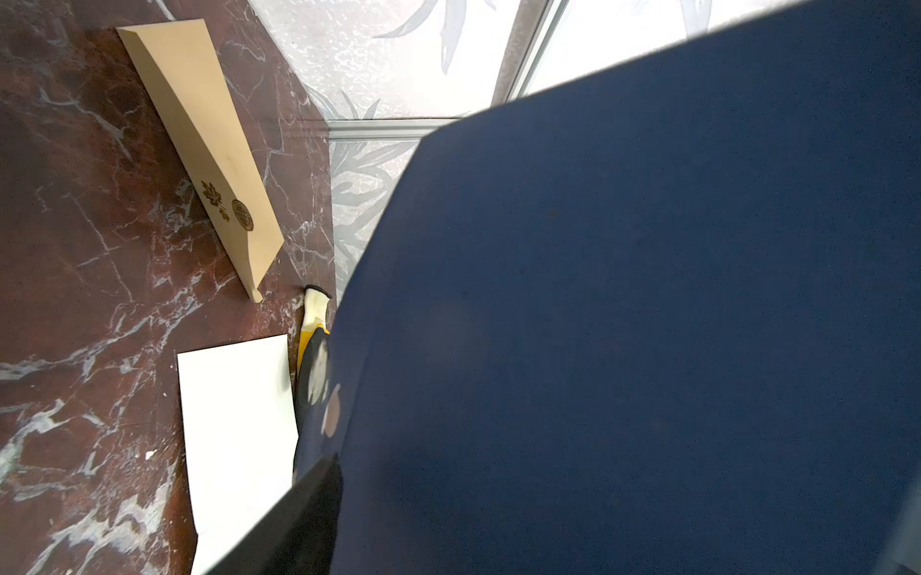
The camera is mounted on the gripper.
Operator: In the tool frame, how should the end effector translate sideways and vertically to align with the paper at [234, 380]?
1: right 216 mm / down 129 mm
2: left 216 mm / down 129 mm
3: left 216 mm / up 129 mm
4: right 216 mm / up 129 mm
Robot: 2
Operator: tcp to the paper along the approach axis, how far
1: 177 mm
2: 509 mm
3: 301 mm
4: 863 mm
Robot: 1
